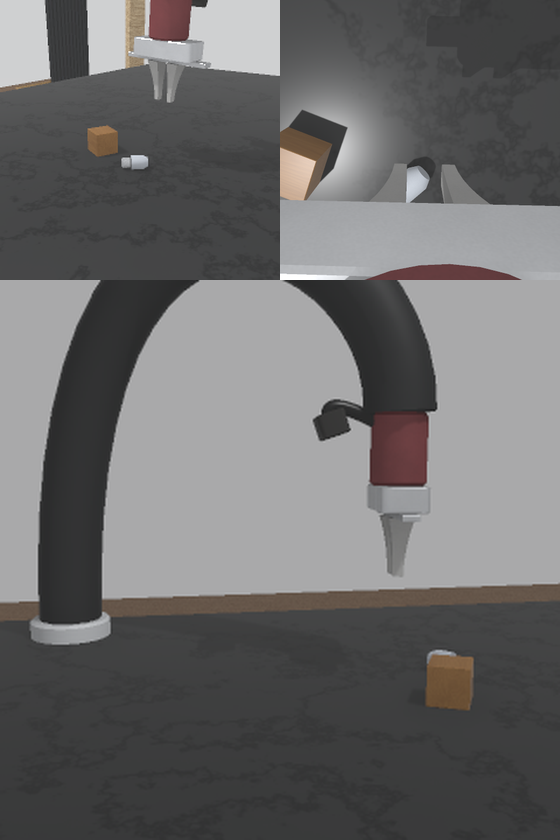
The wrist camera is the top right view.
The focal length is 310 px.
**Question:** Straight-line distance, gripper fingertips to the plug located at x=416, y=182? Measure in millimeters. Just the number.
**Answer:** 86

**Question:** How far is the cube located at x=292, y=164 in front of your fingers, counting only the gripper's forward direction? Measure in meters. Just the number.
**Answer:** 0.062

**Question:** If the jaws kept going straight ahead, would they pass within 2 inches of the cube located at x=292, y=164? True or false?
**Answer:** False.

